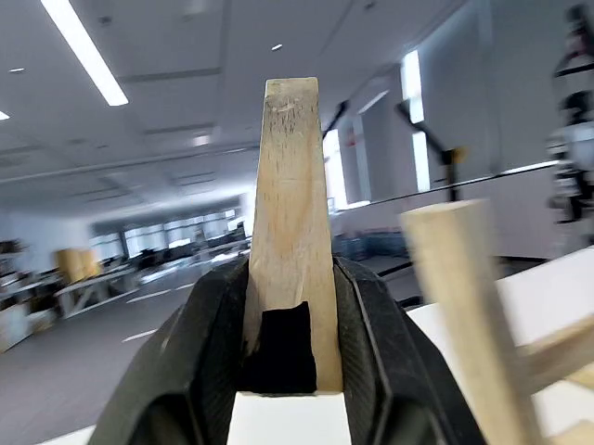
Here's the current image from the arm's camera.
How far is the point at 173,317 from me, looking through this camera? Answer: 6.3 cm
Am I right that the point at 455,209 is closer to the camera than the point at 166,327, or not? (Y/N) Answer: N
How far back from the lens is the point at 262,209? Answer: 10.0 cm
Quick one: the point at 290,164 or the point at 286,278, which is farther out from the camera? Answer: the point at 290,164
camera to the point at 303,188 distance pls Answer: 10.3 cm
